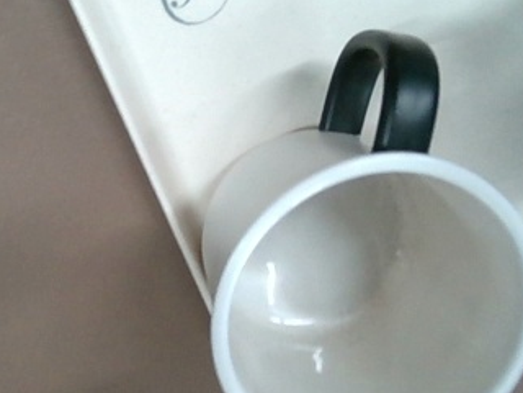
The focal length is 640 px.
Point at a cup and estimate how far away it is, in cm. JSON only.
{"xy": [376, 275], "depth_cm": 26.5}
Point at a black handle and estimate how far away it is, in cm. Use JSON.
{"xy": [412, 77], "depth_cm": 17.1}
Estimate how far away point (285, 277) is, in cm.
26.1
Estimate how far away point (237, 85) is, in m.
0.24
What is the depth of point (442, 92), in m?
0.25
